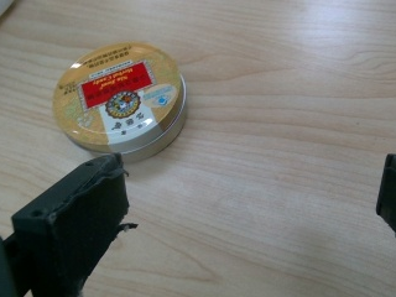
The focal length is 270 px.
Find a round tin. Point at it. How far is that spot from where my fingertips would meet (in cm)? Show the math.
Where the fingertips would meet: pixel (251, 164), depth ≈ 11.2 cm
Round tin: pixel (120, 94), depth ≈ 14.2 cm
Ahead = object depth − fingertip depth = 14.2 − 11.2 = 3.0 cm
Right of the fingertips ≈ -6.7 cm
Down from the fingertips ≈ -3.5 cm
Distance = √(ahead² + right² + down²) = √(3.0² + (-6.7)² + (-3.5)²) = 8.1 cm
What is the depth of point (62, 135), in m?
0.16
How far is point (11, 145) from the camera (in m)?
0.16
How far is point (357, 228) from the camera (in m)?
0.13
